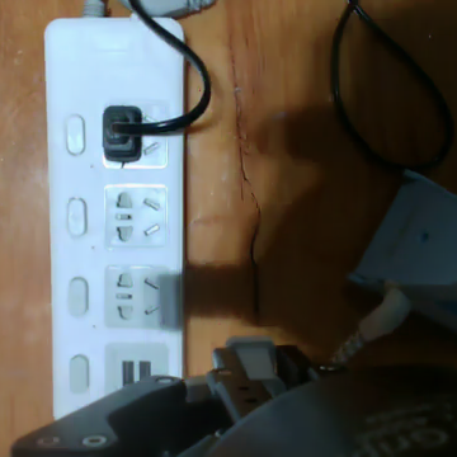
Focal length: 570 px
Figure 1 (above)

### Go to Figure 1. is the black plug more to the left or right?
left

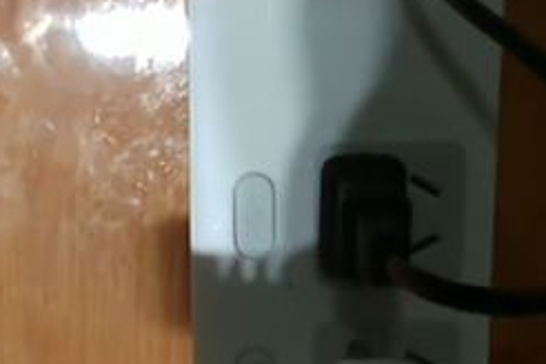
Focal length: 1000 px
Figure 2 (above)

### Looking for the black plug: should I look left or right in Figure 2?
right

